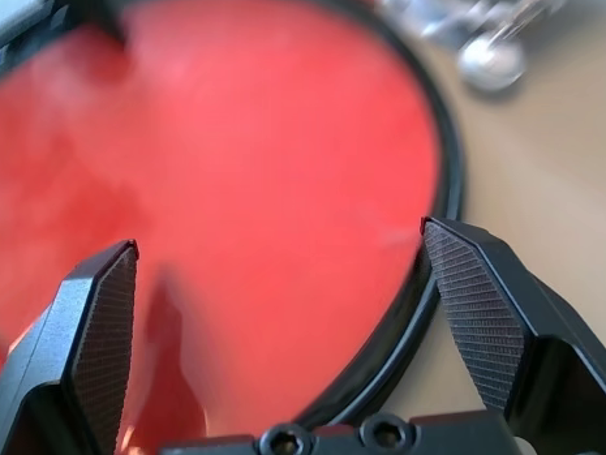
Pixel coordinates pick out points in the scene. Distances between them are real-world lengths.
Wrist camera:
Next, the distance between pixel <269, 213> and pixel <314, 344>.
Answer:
Approximately 0.043 m.
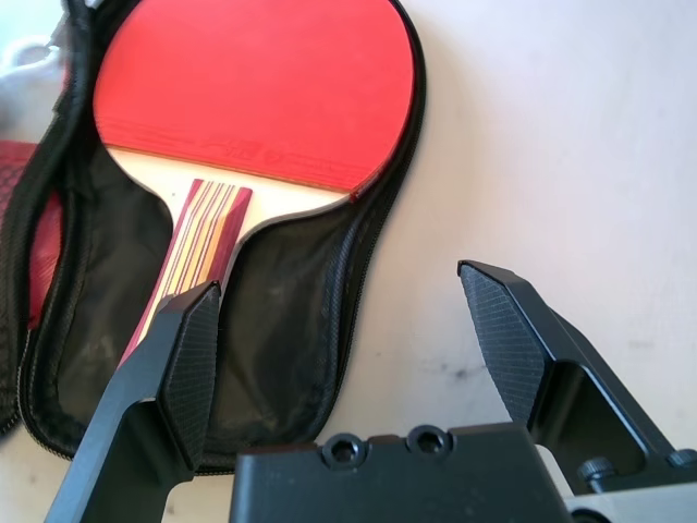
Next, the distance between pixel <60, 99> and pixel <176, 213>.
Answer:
Approximately 0.088 m.
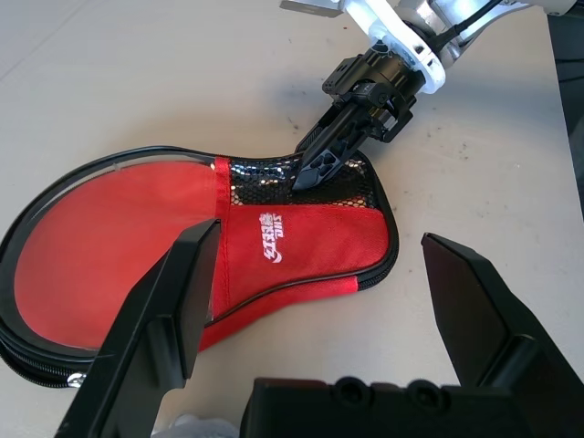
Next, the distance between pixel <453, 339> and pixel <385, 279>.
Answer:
Approximately 0.150 m.
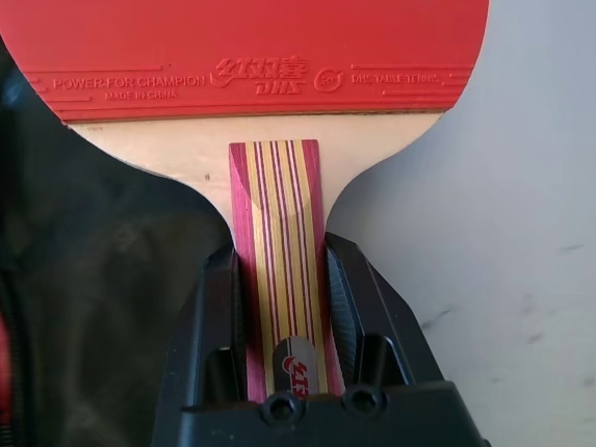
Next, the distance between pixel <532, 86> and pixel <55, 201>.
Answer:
Approximately 0.241 m.
